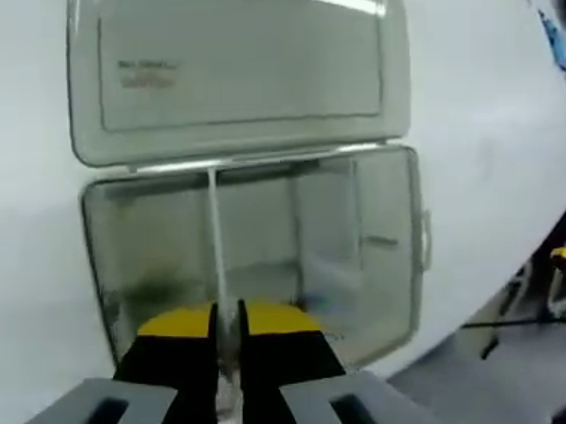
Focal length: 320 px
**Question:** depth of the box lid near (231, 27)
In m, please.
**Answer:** 0.114

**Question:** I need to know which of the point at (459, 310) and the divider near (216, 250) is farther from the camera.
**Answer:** point at (459, 310)

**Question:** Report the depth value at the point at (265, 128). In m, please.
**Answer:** 0.134

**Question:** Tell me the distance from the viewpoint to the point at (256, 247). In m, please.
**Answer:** 0.175

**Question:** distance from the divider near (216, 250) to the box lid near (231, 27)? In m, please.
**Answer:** 0.110

